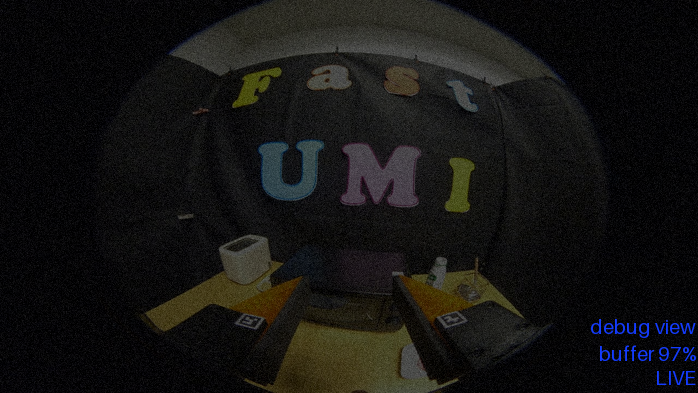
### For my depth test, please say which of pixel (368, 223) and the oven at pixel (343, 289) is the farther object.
Pixel (368, 223) is further.

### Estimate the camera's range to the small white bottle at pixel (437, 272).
46.1 centimetres, roughly.

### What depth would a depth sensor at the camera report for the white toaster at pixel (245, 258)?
Close to 51.9 centimetres.

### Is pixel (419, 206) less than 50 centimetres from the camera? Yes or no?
no

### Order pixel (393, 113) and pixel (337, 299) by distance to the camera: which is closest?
pixel (337, 299)

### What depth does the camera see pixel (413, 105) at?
Roughly 76.8 centimetres.

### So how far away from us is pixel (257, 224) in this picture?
Roughly 82.2 centimetres.

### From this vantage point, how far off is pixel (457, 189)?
About 80.5 centimetres.

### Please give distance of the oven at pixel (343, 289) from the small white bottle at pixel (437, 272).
Approximately 31.1 centimetres.

